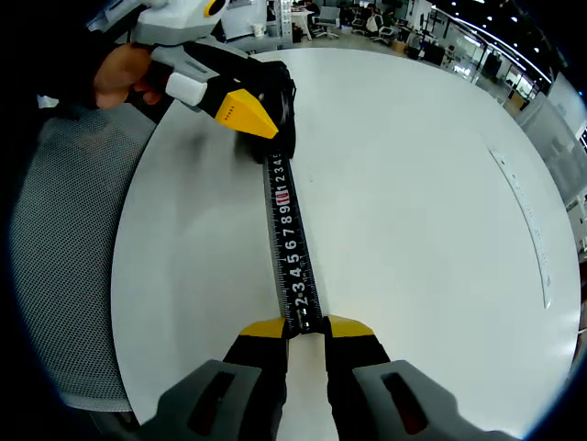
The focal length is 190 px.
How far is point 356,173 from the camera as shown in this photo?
17.6 cm

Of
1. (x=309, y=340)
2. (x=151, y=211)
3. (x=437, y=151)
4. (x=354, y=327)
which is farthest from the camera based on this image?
(x=437, y=151)

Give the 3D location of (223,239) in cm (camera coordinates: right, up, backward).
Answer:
(-6.4, -1.1, -15.3)

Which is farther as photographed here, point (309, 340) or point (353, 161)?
point (353, 161)

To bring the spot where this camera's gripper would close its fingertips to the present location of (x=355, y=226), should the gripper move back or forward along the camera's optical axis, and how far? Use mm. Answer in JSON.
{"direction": "forward", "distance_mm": 28}

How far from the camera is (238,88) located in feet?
0.389

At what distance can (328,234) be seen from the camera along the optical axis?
5.97 inches

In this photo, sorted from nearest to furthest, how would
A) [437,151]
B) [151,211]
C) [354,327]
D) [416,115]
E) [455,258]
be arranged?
[354,327] < [455,258] < [151,211] < [437,151] < [416,115]

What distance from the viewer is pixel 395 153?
18.7cm

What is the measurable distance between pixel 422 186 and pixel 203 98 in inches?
8.48

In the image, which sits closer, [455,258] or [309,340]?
[309,340]

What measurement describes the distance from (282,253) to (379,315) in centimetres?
8.6

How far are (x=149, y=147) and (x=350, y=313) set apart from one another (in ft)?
1.117

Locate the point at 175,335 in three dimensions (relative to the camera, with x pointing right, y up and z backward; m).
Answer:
(-0.104, -0.091, -0.119)

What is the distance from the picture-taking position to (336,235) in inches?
5.95

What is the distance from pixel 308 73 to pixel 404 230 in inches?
12.55

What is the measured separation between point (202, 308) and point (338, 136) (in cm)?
21.5

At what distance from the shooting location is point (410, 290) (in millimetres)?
130

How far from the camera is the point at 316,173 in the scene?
17.7 cm

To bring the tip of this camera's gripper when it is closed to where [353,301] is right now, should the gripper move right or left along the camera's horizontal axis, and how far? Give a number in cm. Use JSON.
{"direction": "right", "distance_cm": 3.4}

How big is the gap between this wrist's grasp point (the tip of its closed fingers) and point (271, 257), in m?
0.050

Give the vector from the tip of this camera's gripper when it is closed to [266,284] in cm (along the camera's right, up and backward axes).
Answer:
(-2.9, 1.9, -1.2)

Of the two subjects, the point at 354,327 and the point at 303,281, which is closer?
the point at 354,327

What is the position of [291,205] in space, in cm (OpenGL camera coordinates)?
(-0.7, 1.6, -14.4)

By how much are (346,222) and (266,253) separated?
68mm

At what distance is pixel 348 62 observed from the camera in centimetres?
31.7

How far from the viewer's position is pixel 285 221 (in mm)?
140
